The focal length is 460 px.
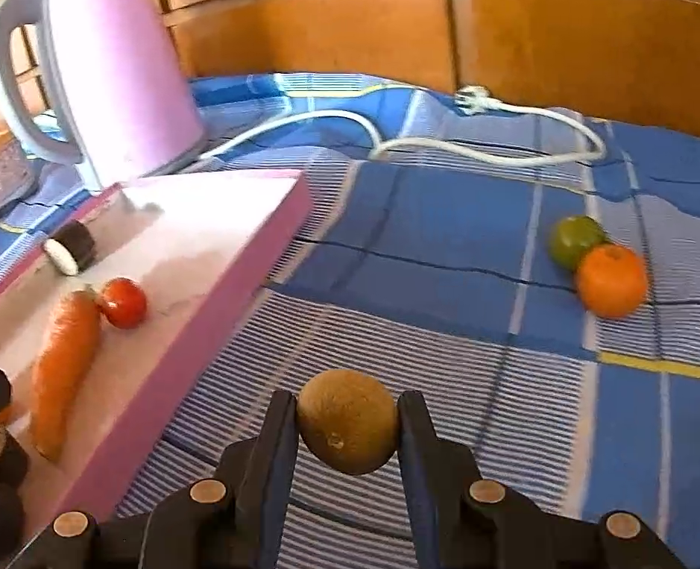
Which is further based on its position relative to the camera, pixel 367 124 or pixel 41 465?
pixel 367 124

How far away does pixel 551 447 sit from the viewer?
16.1 centimetres

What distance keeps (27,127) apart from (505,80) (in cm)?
47.3

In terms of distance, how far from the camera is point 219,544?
67mm

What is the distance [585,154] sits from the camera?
0.325m

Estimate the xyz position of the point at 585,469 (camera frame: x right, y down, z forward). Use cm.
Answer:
(9.1, 7.1, 15.0)

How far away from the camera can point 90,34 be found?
1.046 feet

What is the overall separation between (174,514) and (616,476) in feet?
0.514

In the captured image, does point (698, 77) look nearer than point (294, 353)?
No

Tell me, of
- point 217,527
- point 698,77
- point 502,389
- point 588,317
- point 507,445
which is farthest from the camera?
point 698,77

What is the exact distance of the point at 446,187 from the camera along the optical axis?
12.17 inches

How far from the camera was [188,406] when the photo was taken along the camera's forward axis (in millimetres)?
196

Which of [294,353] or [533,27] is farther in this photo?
[533,27]

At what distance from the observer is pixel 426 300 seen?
239 mm

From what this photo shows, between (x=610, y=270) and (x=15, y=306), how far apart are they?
0.377 metres

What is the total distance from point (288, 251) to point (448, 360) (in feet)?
0.431

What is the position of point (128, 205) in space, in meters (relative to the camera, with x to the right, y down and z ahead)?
(-0.195, -0.069, 0.366)

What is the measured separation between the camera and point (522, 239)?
10.55 inches

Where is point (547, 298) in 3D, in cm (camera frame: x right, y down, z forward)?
(10.5, 0.8, 22.9)

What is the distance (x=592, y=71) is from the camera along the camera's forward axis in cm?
38.5

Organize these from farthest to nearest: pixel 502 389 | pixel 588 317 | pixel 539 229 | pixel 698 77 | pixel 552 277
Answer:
pixel 698 77
pixel 539 229
pixel 552 277
pixel 588 317
pixel 502 389

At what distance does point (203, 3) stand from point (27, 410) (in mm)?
524

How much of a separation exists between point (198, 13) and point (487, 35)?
36.8 centimetres
